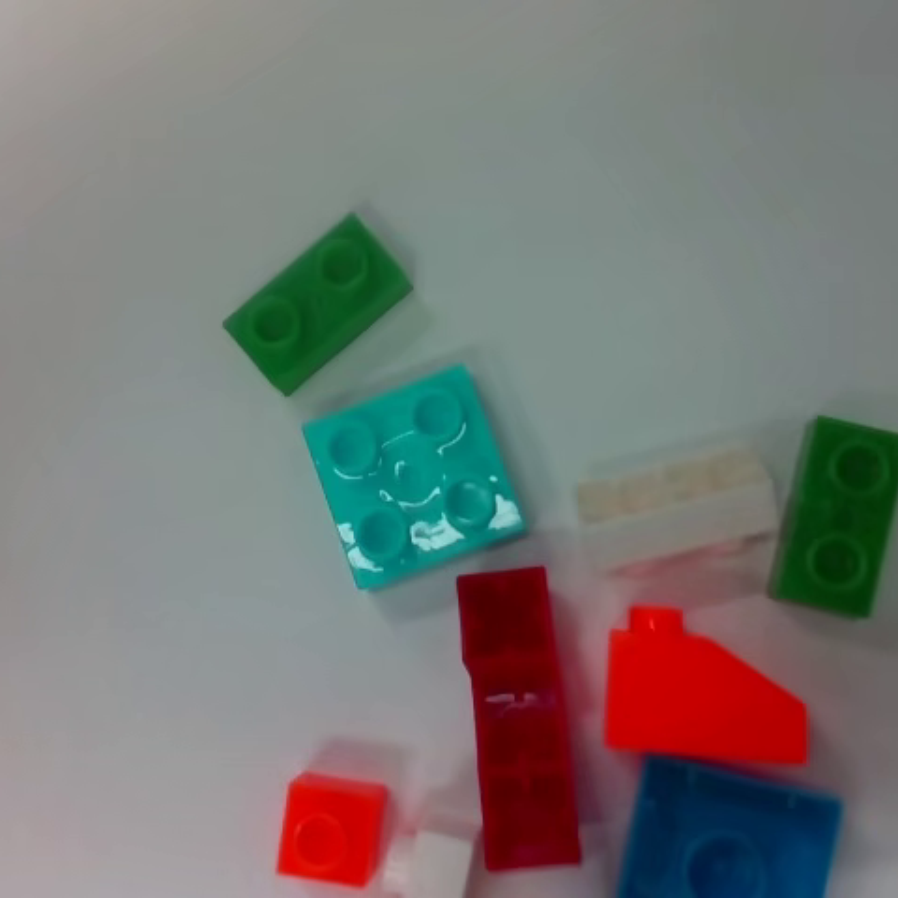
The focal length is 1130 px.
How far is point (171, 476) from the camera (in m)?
0.210
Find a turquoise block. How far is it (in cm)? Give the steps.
Pixel: (410, 466)
Edge pixels: (381, 396), (444, 560)
Apparent size = √((444 − 381)² + (560 − 396)²) = 176 px
True size ≈ 3.1 cm
Distance = focal length × true size / apparent size = 1130 × 3.1 / 176 = 19.9 cm
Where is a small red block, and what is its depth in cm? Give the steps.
Pixel: (332, 814)
Edge pixels: (283, 821), (381, 837)
Apparent size = √((381 − 283)² + (837 − 821)²) = 99 px
True size ≈ 1.7 cm
Distance = focal length × true size / apparent size = 1130 × 1.7 / 99 = 19.4 cm
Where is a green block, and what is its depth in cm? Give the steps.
Pixel: (343, 281)
Edge pixels: (252, 361), (383, 249)
Apparent size = √((383 − 252)² + (361 − 249)²) = 172 px
True size ≈ 3.1 cm
Distance = focal length × true size / apparent size = 1130 × 3.1 / 172 = 20.4 cm
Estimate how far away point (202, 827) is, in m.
0.200
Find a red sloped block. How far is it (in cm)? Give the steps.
Pixel: (685, 696)
Edge pixels: (609, 678), (786, 691)
Apparent size = √((786 − 609)² + (691 − 678)²) = 177 px
True size ≈ 2.8 cm
Distance = focal length × true size / apparent size = 1130 × 2.8 / 177 = 17.9 cm
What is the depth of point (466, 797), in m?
0.197
